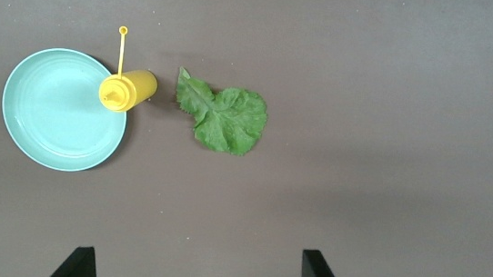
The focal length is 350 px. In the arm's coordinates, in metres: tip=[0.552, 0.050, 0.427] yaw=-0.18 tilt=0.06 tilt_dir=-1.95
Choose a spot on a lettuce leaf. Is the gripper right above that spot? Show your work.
Lettuce leaf: at (228, 121)
Going straight down, the gripper lands at: (218, 121)
Offset right in the picture: about 0.016 m
Offset up in the picture: about 0.001 m
Picture right, in the arm's axes = (cos(yaw), sin(yaw)) = (cos(-0.18), sin(-0.18)) = (0.984, -0.179)
Picture up, in the arm's axes = (-sin(yaw), cos(yaw)) = (0.179, 0.984)
Move = offset right * picture right + offset up * picture up = 0.016 * (0.984, -0.179) + 0.001 * (0.179, 0.984) = (0.016, -0.002) m
Target = tip + move = (0.552, 0.050) + (0.016, -0.002) = (0.568, 0.048) m
Length of the move = sqrt(0.016^2 + (-0.002)^2) = 0.016 m
Lined up (within 0.02 m)? 0.016 < 0.02, so yes
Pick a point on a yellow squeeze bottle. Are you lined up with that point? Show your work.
Yellow squeeze bottle: at (128, 89)
Going straight down, the gripper lands at: (218, 121)
Offset right in the picture: about -0.107 m
Offset up in the picture: about 0.062 m
Picture right, in the arm's axes = (cos(yaw), sin(yaw)) = (cos(-0.18), sin(-0.18)) = (0.984, -0.179)
Picture up, in the arm's axes = (-sin(yaw), cos(yaw)) = (0.179, 0.984)
Move = offset right * picture right + offset up * picture up = -0.107 * (0.984, -0.179) + 0.062 * (0.179, 0.984) = (-0.094, 0.080) m
Target = tip + move = (0.552, 0.050) + (-0.094, 0.080) = (0.458, 0.130) m
Length of the move = sqrt((-0.094)^2 + 0.080^2) = 0.123 m
Lined up (within 0.02 m)? 0.123 >= 0.02, so no
